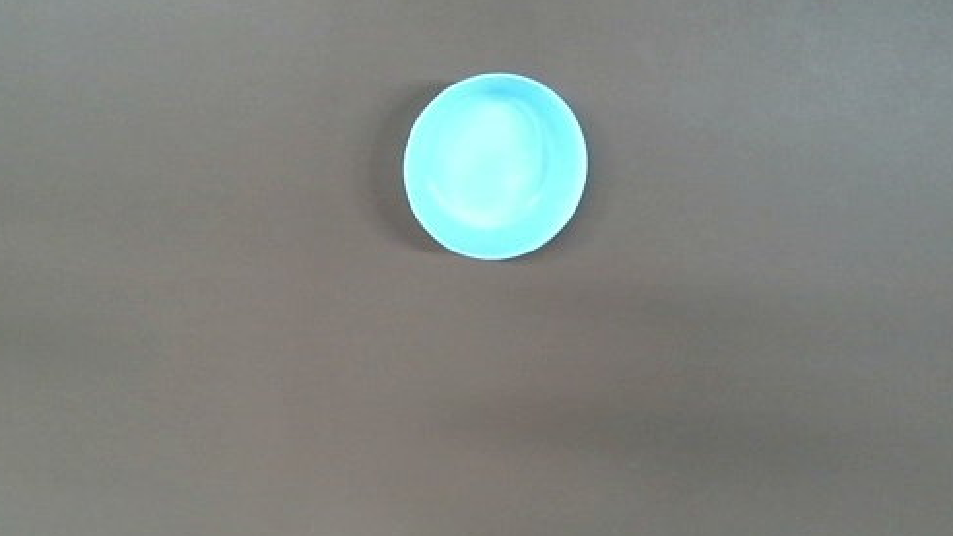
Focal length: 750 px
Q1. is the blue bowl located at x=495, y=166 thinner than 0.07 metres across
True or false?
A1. false

